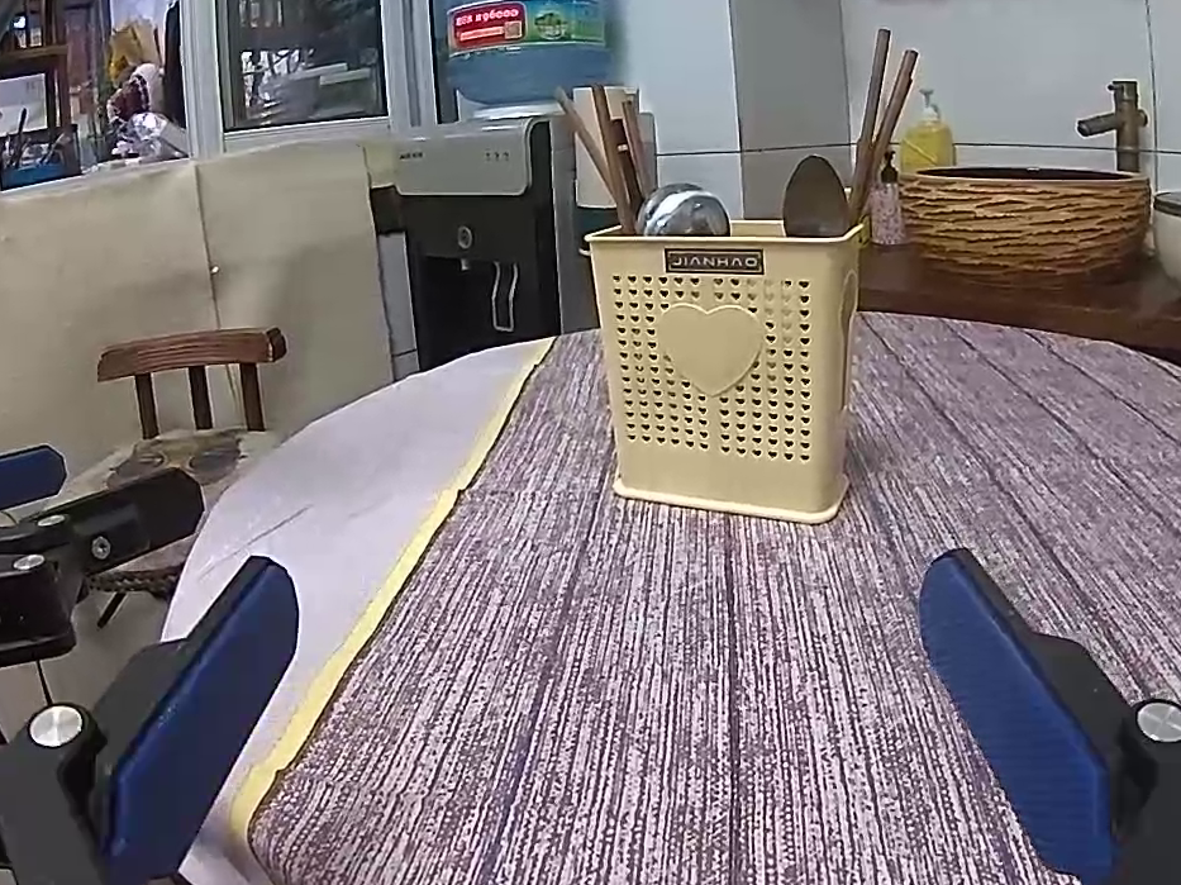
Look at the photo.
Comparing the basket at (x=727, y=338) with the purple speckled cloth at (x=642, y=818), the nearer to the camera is the purple speckled cloth.
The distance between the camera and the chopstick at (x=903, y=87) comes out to 0.398 m.
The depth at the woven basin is 0.896 m.
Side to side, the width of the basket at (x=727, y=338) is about 0.133 m.
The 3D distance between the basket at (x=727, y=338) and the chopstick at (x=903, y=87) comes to 0.174 m.
